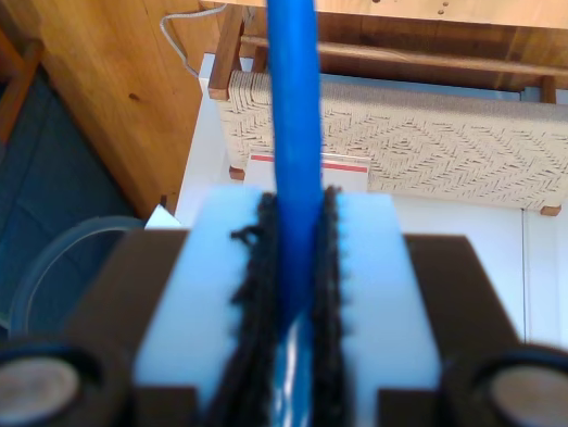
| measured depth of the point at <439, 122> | 1.413 metres |
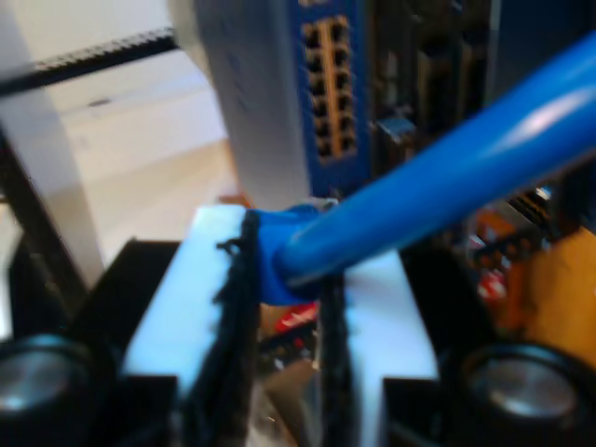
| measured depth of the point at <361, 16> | 0.313 metres |
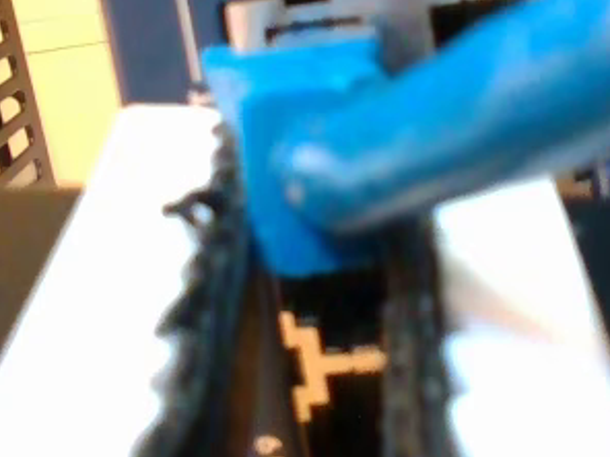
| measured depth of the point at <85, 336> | 0.074 metres |
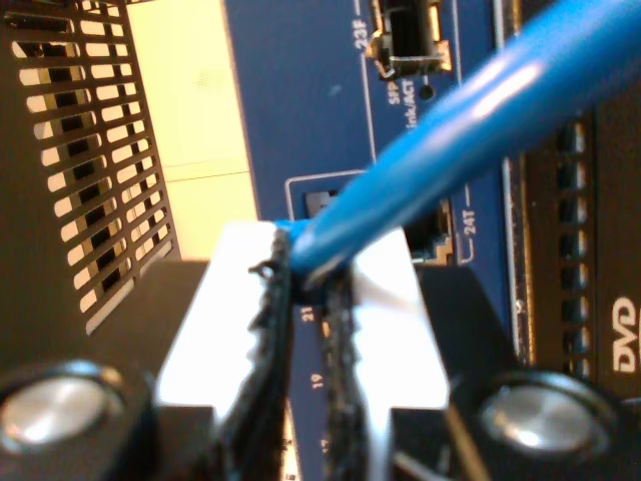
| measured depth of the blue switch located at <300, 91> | 0.104 metres |
